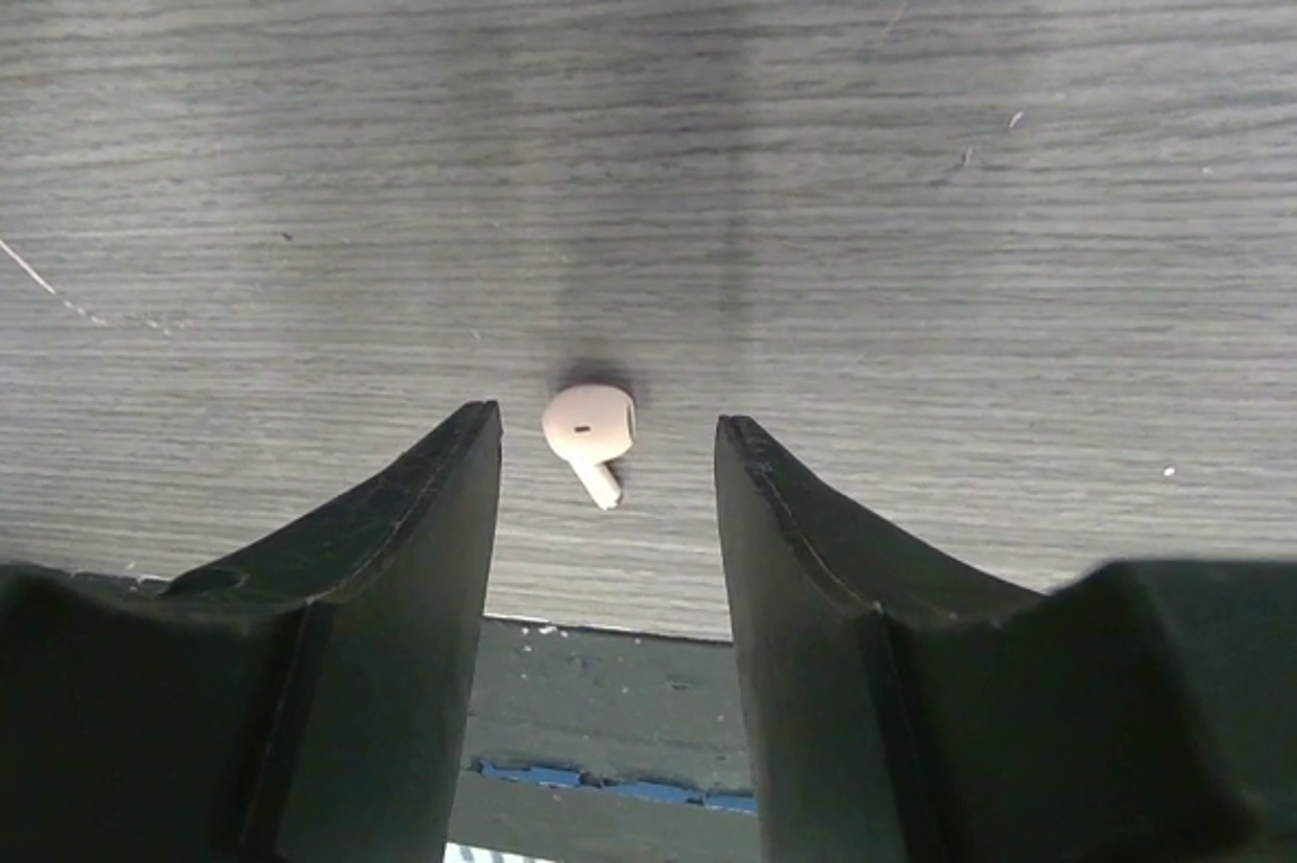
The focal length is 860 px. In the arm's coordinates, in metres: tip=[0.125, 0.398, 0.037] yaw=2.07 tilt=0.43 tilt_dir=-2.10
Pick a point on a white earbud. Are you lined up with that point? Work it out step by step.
White earbud: at (586, 423)
Where the gripper would land: (634, 372)
Gap right in the picture ≈ -0.008 m
Gap up in the picture ≈ -0.006 m
Picture right, in the arm's axes = (cos(yaw), sin(yaw)) = (cos(2.07), sin(2.07)) = (-0.479, 0.878)
Picture up, in the arm's axes = (-sin(yaw), cos(yaw)) = (-0.878, -0.479)
Move = gap right * picture right + gap up * picture up = -0.008 * (-0.479, 0.878) + (-0.006) * (-0.878, -0.479) = (0.009, -0.004) m
Target = tip + move = (0.125, 0.398) + (0.009, -0.004) = (0.134, 0.394) m
Length of the move = sqrt(0.009^2 + (-0.004)^2) = 0.010 m
Lined up (within 0.02 m)? 0.010 < 0.02, so yes
